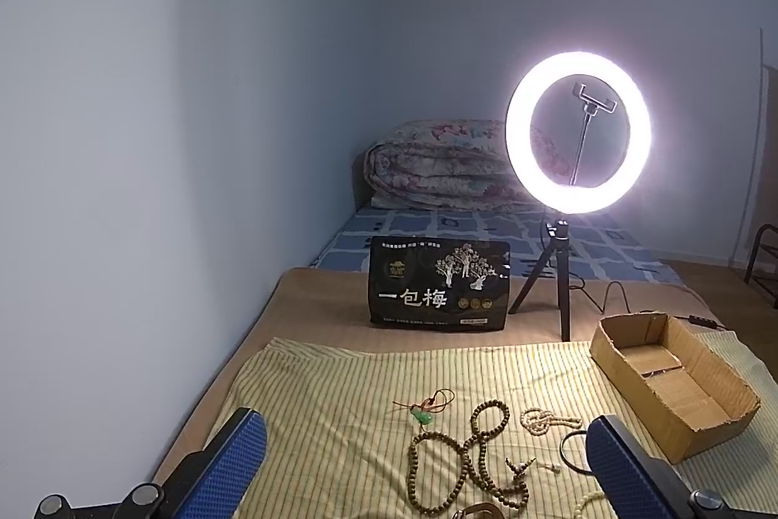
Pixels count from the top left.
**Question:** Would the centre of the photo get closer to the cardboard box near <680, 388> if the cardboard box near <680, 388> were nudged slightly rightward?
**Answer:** No.

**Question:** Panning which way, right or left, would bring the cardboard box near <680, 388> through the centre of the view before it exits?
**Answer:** Right.

